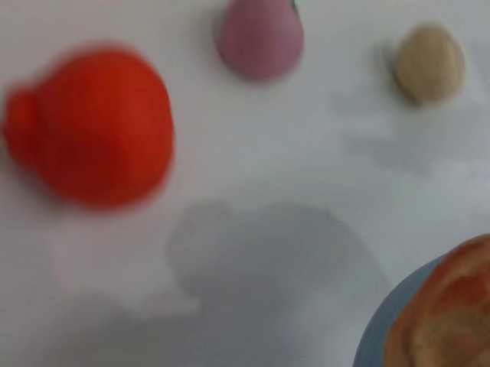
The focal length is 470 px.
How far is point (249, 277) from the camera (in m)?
0.289
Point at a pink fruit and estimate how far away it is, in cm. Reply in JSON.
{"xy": [261, 41], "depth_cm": 30.8}
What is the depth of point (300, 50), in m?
0.321
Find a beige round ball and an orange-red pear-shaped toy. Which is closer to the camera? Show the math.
Beige round ball: pixel (429, 68), depth ≈ 38.0 cm
Orange-red pear-shaped toy: pixel (90, 128), depth ≈ 22.4 cm
Depths: 22.4 < 38.0
Closer: orange-red pear-shaped toy
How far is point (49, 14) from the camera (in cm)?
30.1
